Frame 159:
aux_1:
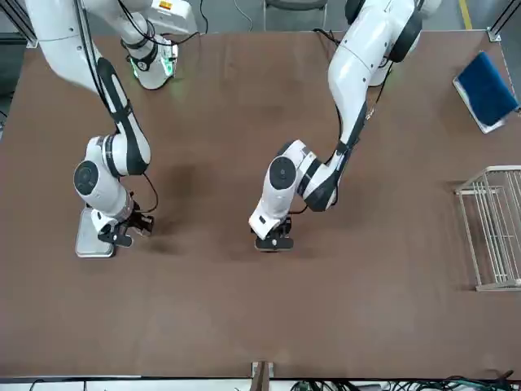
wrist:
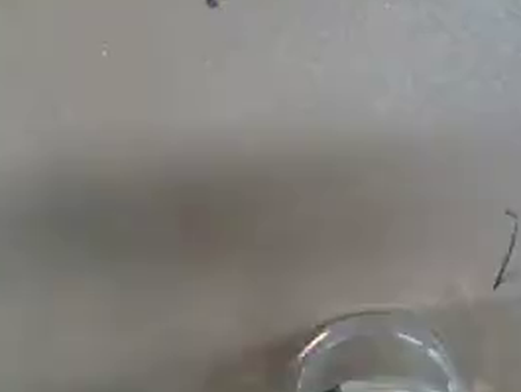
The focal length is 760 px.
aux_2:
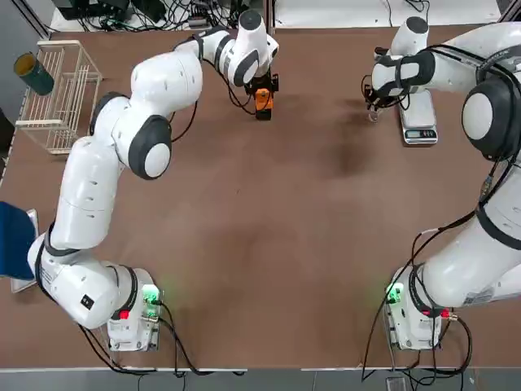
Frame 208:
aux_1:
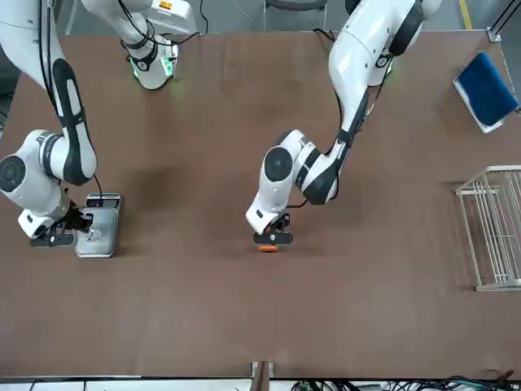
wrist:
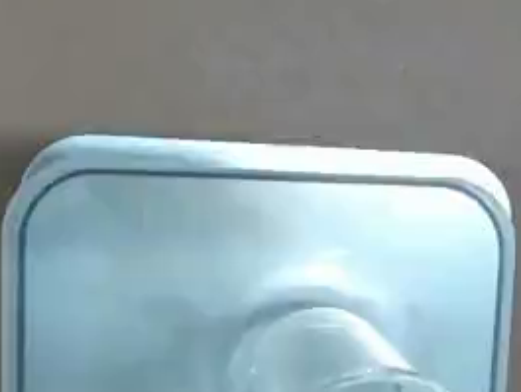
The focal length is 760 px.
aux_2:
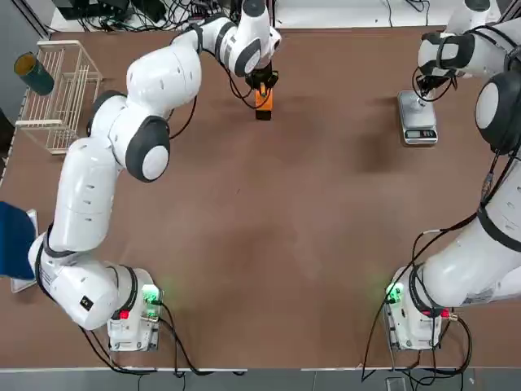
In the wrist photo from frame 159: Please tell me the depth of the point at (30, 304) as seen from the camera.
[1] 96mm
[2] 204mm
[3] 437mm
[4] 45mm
[2] 204mm
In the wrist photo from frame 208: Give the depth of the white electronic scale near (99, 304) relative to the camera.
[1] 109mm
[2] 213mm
[2] 213mm
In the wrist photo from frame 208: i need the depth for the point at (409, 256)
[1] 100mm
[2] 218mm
[2] 218mm
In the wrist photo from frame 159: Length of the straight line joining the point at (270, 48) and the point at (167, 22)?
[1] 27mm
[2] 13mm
[1] 27mm
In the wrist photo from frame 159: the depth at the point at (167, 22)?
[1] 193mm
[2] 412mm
[1] 193mm
